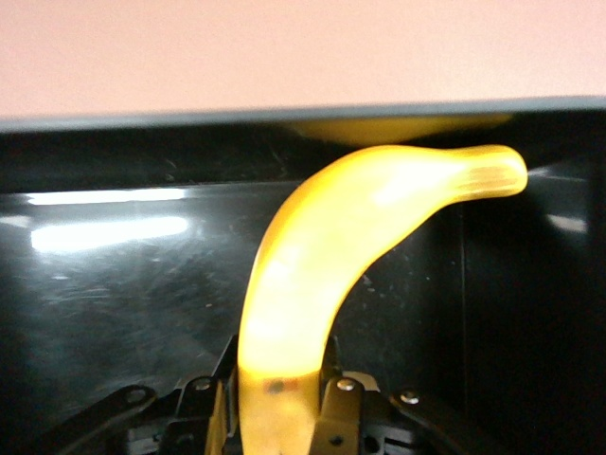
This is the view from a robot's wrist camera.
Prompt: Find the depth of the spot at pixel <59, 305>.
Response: It's roughly 20.2 cm from the lens.

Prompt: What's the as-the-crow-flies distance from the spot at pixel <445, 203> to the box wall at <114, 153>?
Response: They're about 11.7 cm apart.

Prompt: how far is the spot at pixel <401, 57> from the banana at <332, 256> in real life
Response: Just about 14.1 cm.

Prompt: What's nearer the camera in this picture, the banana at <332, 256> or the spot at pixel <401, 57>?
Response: That would be the banana at <332, 256>.

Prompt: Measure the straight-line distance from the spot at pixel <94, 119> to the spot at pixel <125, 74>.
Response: Straight line: 11.8 cm.

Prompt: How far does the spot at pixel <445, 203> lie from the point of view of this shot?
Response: It's roughly 12.4 cm from the lens.

